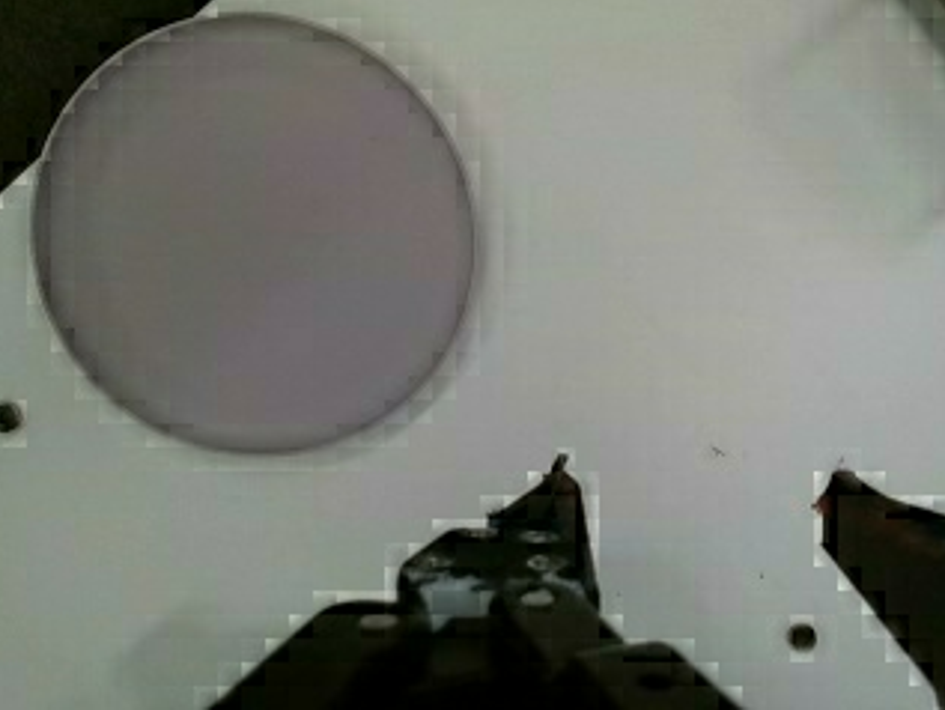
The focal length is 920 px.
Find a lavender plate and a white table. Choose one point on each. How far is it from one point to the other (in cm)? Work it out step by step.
Lavender plate: pixel (248, 231), depth ≈ 48.3 cm
White table: pixel (660, 293), depth ≈ 53.0 cm
Offset across the image ≈ 22.5 cm
Depth offset = 53.0 - 48.3 = 4.7 cm
Total distance = √(offset across the image² + depth offset²) = √(22.5² + 4.7²) = 23.0 cm
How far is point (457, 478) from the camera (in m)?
0.528
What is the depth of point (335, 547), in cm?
52.6
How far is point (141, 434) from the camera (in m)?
0.522
